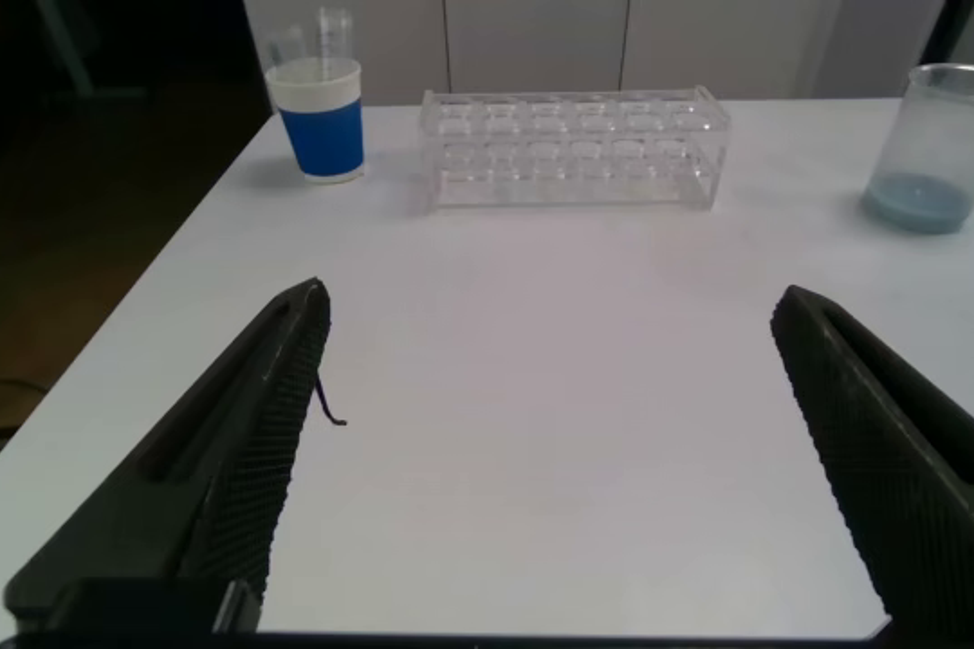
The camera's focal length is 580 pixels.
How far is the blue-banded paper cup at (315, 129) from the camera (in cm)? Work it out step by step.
True size: about 10.1 cm
Opposite edges: (313, 58), (318, 180)
Size in pixels = sqrt((318 - 313)^2 + (180 - 58)^2) = 122 px
Distance from the camera = focal length * true size / size in pixels = 580 * 10.1 / 122 = 48.0 cm
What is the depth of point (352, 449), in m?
0.303
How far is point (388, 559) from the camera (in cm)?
25.9
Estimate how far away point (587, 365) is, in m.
0.346
